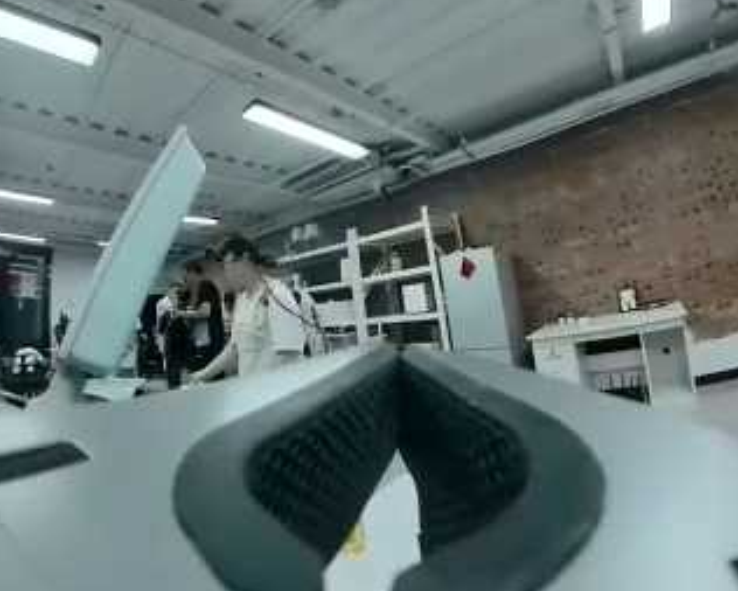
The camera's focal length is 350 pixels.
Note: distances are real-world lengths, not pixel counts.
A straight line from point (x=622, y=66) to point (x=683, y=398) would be 272 cm long.
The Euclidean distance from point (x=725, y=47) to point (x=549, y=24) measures 159 cm.
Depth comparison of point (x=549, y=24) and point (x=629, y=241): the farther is point (x=629, y=241).
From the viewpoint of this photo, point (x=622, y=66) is 209 cm away.
